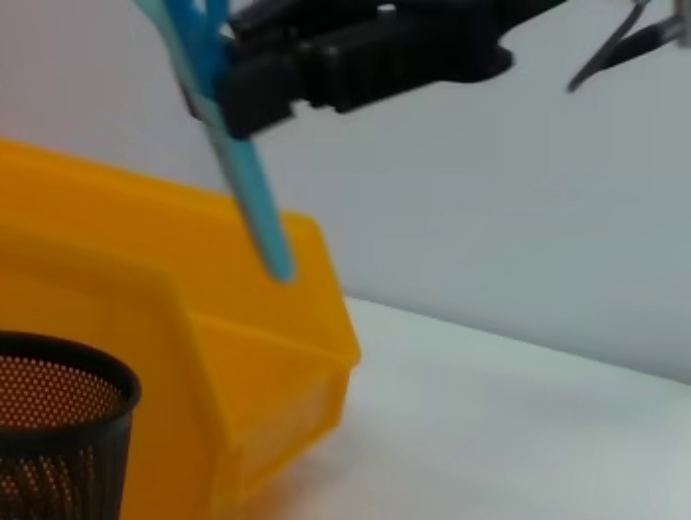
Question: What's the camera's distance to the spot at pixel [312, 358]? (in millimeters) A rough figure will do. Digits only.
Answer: 577

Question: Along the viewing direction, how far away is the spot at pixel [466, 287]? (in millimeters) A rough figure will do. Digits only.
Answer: 889

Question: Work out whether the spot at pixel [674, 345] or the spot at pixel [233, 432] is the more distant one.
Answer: spot at pixel [674, 345]

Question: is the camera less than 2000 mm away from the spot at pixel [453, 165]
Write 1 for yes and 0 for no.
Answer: 1

